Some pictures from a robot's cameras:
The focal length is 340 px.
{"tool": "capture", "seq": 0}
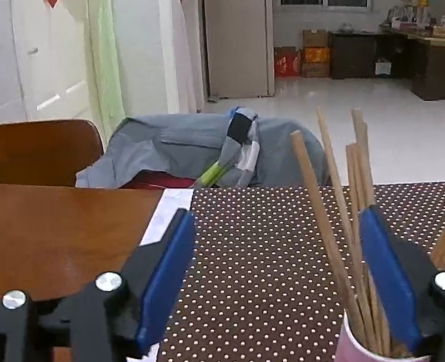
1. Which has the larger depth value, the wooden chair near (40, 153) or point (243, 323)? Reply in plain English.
The wooden chair near (40, 153), it's more distant.
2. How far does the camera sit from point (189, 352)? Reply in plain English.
It's 32.2 centimetres away.
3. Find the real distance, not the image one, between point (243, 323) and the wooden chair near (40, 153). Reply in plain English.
About 69.6 centimetres, straight-line.
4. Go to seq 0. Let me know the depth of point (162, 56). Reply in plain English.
Its depth is about 206.4 centimetres.
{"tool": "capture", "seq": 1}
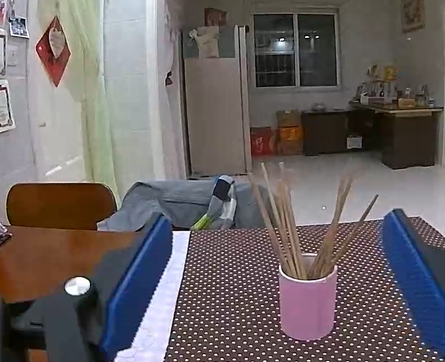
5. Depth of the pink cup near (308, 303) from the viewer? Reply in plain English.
It's roughly 42.1 centimetres from the lens.
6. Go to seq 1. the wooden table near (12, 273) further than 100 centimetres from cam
no
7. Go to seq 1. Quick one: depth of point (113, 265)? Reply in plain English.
10.4 centimetres from the camera.
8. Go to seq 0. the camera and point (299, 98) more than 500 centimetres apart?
no
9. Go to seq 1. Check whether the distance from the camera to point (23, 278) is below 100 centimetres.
yes
